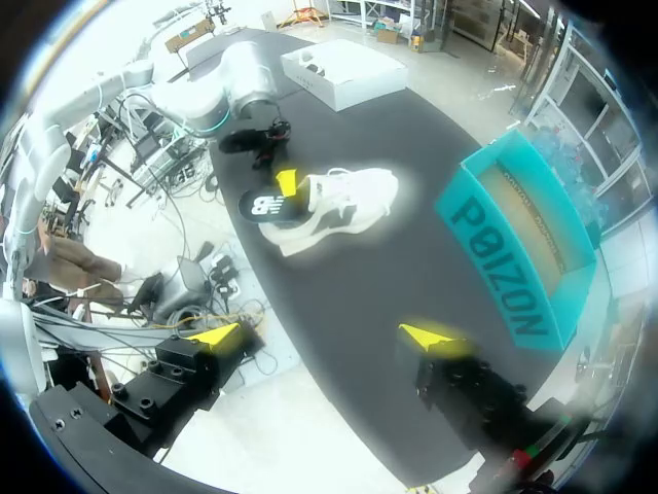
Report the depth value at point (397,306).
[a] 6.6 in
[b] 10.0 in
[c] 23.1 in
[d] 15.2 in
d
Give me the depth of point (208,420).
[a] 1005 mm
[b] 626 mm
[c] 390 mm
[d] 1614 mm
a
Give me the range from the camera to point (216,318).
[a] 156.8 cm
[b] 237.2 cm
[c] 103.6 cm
c
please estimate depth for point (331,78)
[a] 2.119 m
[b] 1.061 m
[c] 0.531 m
c
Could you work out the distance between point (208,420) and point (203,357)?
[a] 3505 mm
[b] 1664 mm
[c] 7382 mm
b
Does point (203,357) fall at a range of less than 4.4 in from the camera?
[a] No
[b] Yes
b
